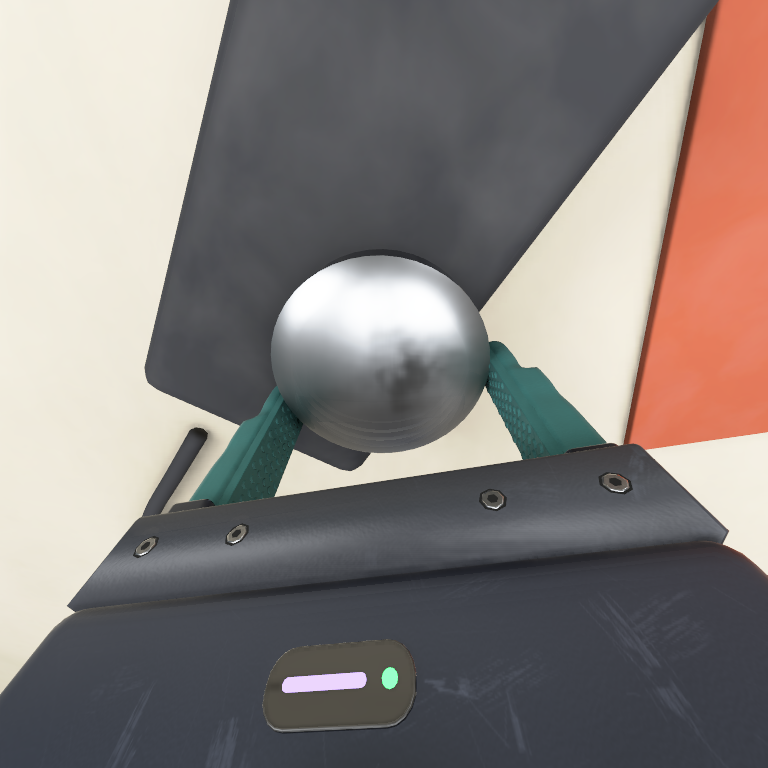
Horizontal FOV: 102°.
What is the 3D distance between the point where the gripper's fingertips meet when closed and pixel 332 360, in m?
0.039

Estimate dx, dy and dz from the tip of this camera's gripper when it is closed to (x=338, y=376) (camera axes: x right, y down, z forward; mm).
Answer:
(-20, -1, -28)

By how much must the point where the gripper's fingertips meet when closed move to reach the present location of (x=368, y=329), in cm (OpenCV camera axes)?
(-0.8, -1.8, -3.8)

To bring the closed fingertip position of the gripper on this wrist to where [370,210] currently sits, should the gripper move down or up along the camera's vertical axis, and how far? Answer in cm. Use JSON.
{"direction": "up", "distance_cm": 6.3}

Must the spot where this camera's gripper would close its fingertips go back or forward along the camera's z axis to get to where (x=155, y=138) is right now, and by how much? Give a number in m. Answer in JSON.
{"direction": "forward", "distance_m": 0.027}

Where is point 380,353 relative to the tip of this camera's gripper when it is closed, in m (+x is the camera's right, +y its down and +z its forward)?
(-0.003, -0.010, -0.033)

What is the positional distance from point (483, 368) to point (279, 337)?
0.269 ft

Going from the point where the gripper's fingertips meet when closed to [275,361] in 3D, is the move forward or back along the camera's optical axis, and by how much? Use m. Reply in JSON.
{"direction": "back", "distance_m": 0.026}

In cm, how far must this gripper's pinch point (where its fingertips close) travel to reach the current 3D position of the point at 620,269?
18.4

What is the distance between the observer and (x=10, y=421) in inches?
11.23

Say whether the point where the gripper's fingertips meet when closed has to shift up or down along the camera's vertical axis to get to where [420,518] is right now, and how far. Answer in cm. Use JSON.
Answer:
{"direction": "down", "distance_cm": 2.6}

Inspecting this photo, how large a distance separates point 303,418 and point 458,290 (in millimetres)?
85

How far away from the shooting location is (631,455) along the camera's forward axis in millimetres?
58

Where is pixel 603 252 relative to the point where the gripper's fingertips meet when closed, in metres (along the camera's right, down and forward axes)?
(0.142, -0.085, 0.052)

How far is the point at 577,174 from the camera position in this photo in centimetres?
11.2

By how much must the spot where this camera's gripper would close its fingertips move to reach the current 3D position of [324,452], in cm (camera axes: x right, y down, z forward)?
(-3.6, 4.1, 2.4)

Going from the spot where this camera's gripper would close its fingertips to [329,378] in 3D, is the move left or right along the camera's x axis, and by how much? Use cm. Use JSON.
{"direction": "left", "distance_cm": 2.4}

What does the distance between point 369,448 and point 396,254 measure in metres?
0.085

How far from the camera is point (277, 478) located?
12.0cm

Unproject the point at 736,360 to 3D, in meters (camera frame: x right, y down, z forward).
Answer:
(0.263, -0.018, 0.233)
